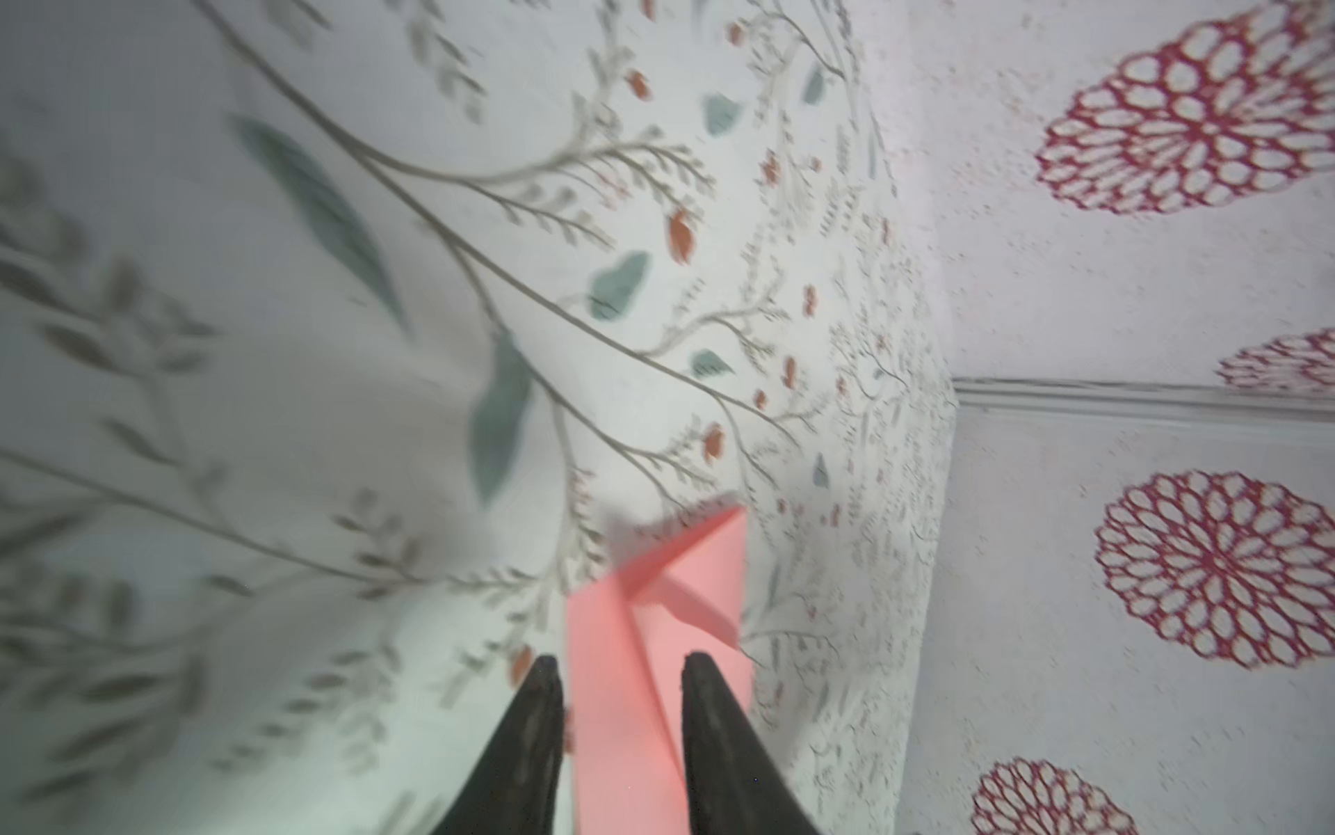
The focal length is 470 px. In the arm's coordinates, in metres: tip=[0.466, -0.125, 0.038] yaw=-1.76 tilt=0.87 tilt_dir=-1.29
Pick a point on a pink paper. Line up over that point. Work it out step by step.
Pink paper: at (660, 610)
Where the gripper would land: (514, 613)
Error right in the image: about 0.059 m
Error up in the image: about -0.022 m
Image right, in the arm's axes = (cos(yaw), sin(yaw)) = (cos(-1.76), sin(-1.76)) = (-0.188, -0.982)
Image up, in the arm's axes = (-sin(yaw), cos(yaw)) = (0.982, -0.188)
Move = error right * image right + error up * image up = 0.059 * (-0.188, -0.982) + (-0.022) * (0.982, -0.188) = (-0.033, -0.054) m
New position = tip + move = (0.466, -0.125) + (-0.033, -0.054) = (0.433, -0.179) m
Length of the move = sqrt((-0.033)^2 + (-0.054)^2) = 0.063 m
Already lined up (within 0.02 m)? 0.063 >= 0.02, so no
